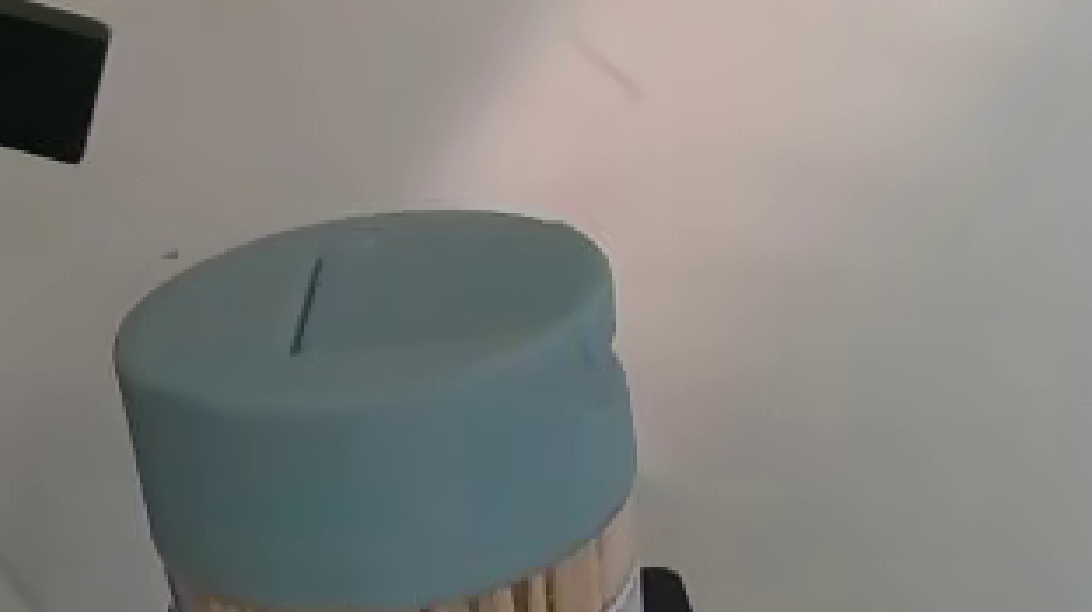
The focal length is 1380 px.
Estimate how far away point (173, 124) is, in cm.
61.0
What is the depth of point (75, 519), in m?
0.62
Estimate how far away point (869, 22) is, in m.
0.45
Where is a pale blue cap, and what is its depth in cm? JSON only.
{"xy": [376, 403], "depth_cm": 10.5}
